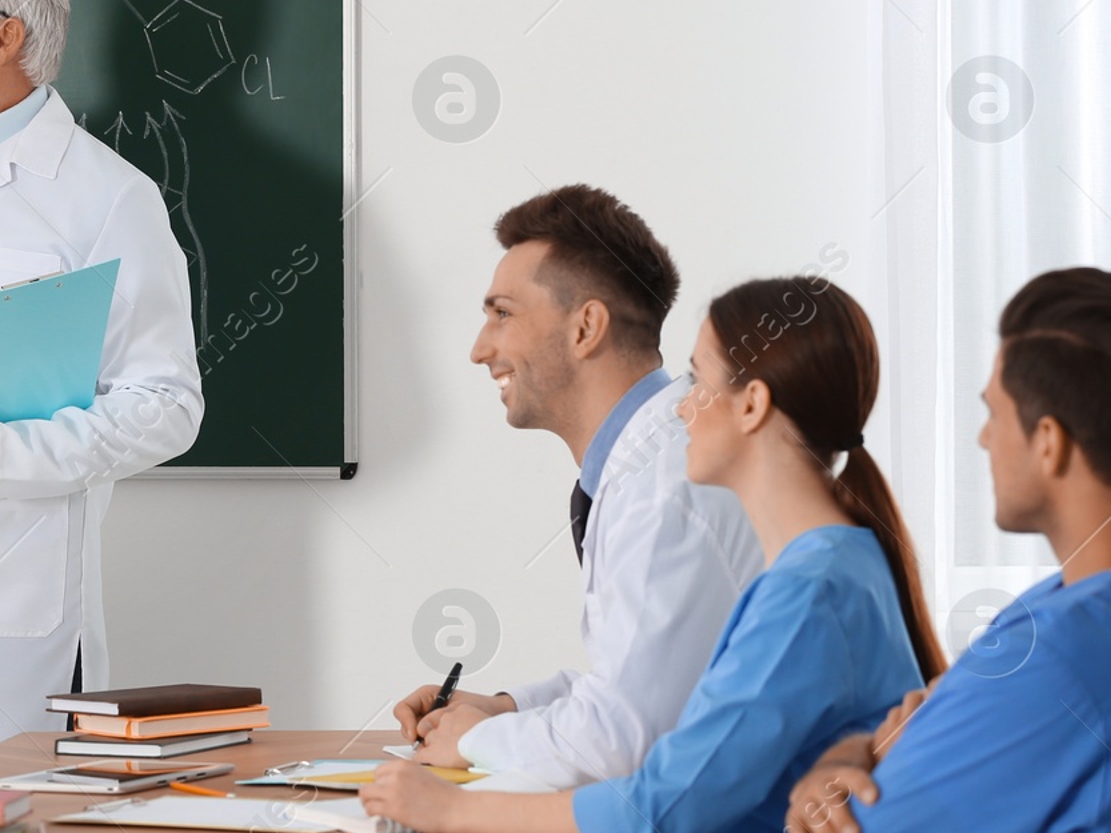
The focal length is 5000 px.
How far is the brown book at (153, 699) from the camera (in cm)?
622.5
